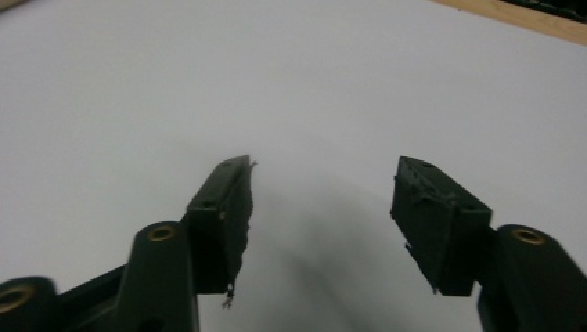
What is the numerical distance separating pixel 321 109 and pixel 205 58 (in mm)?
95

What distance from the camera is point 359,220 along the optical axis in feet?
0.497

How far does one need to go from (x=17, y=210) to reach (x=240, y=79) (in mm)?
141

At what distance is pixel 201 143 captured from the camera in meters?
0.173

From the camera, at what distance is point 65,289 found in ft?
0.408

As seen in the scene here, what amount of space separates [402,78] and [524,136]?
87 mm

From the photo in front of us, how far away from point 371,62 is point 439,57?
0.194 ft

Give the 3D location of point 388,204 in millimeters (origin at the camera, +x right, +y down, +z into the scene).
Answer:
(51, 20, 158)

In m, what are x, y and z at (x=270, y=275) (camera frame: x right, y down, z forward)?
(-0.010, 0.049, 0.134)

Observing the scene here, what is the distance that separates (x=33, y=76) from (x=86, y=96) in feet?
0.140

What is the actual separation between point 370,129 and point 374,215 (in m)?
0.059

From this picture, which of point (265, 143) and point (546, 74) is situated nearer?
point (265, 143)

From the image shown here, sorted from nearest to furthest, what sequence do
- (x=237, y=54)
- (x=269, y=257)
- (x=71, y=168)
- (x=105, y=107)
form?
(x=269, y=257) < (x=71, y=168) < (x=105, y=107) < (x=237, y=54)

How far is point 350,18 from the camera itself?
0.863ft

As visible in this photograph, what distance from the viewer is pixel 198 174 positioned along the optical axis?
16.1cm

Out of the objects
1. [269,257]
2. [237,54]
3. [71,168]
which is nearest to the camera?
[269,257]

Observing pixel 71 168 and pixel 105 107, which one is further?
pixel 105 107

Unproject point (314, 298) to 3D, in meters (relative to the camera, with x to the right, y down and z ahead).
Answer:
(0.010, 0.057, 0.129)

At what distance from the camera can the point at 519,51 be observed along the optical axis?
25.2cm

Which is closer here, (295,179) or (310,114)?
(295,179)

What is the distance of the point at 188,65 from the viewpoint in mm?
212

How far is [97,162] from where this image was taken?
0.162 metres

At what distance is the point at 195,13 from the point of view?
0.251 metres
